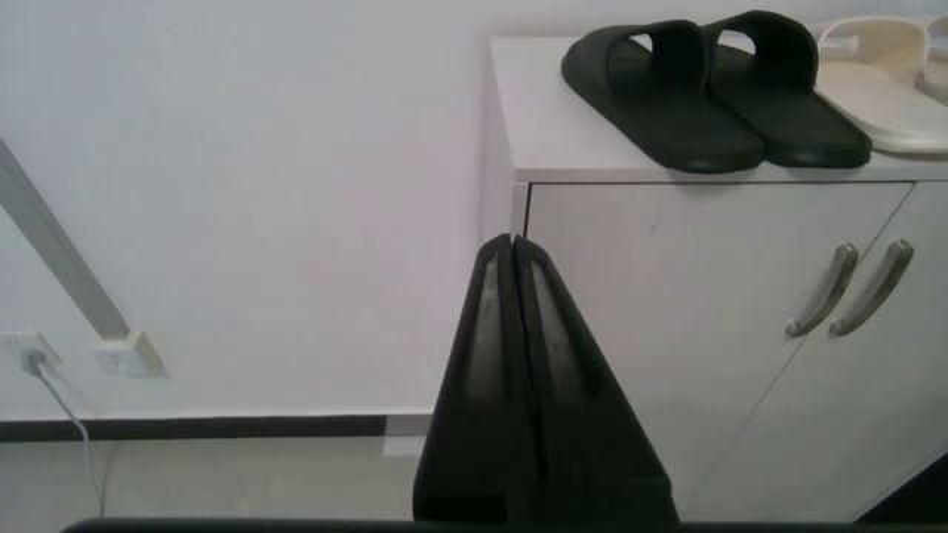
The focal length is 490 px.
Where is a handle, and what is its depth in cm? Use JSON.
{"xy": [899, 252], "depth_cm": 30.0}
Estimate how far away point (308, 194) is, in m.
0.553
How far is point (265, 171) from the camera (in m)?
0.533
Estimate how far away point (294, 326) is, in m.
0.687
